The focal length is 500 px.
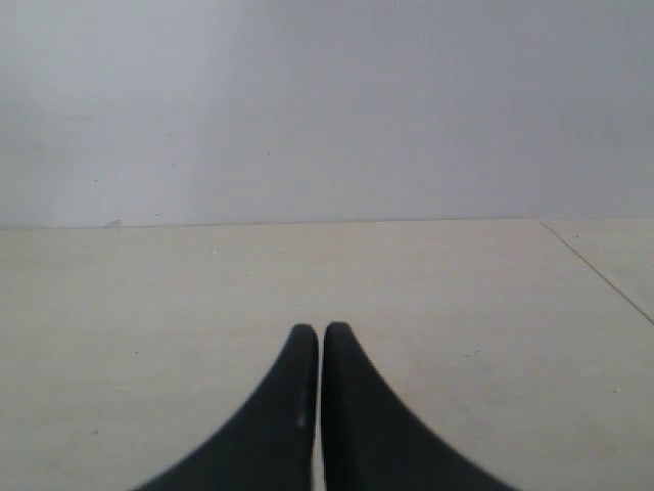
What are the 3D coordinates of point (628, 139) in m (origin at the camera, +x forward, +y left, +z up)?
(0.695, -0.414, 0.117)

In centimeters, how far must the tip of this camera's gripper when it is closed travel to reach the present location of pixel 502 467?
29.2

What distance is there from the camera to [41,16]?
58.6 cm

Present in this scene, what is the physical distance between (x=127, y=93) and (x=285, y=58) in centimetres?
20.2

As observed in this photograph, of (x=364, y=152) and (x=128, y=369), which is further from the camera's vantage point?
(x=364, y=152)

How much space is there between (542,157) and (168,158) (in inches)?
20.04

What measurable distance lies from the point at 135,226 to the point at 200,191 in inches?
4.23

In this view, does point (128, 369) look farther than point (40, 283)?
No

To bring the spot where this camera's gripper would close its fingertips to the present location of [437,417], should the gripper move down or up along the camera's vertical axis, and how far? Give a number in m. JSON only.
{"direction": "down", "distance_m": 0.116}

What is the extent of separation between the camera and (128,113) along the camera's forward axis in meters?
0.642

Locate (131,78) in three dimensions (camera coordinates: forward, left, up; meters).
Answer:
(0.623, 0.238, 0.180)

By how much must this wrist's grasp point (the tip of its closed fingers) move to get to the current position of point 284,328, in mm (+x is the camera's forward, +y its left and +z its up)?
(372, 39, -69)

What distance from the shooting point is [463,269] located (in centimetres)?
60.7

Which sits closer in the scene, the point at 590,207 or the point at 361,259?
the point at 361,259

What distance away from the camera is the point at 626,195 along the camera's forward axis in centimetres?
73.7

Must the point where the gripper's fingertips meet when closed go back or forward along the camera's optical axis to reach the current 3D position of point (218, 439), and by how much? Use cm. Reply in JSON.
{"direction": "back", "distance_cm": 4.9}

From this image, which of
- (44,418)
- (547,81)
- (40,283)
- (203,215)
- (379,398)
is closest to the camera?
(379,398)

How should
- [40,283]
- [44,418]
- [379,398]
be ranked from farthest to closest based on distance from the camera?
[40,283], [44,418], [379,398]

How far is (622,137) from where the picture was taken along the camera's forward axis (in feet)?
2.275

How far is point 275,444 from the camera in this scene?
7.0cm

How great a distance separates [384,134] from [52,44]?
41.8 centimetres

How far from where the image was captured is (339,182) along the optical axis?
2.302 ft

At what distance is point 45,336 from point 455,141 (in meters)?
0.530

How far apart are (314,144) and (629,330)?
0.417 m

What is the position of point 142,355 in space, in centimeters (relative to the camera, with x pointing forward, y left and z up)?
(45.5, 16.4, -11.7)

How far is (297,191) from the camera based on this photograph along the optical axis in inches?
27.71

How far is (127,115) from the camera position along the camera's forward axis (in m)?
0.643
